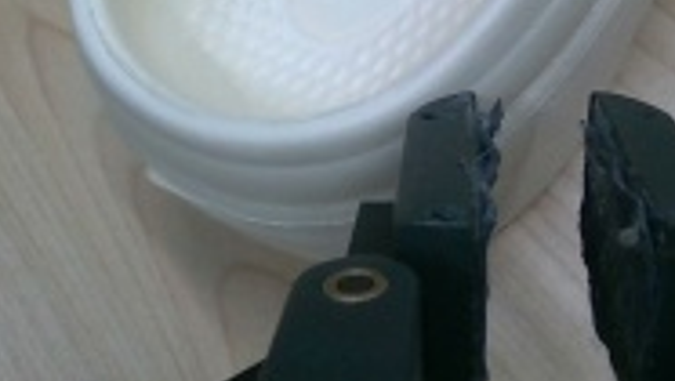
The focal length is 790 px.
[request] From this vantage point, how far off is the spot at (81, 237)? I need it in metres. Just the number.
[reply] 0.165
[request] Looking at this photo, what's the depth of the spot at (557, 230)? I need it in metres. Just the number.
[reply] 0.137
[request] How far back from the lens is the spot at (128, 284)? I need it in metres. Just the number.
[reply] 0.159
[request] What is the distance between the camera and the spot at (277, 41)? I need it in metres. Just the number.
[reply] 0.151
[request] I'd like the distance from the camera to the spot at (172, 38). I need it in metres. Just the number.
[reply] 0.145
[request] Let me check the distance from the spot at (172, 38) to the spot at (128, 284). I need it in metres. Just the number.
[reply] 0.048
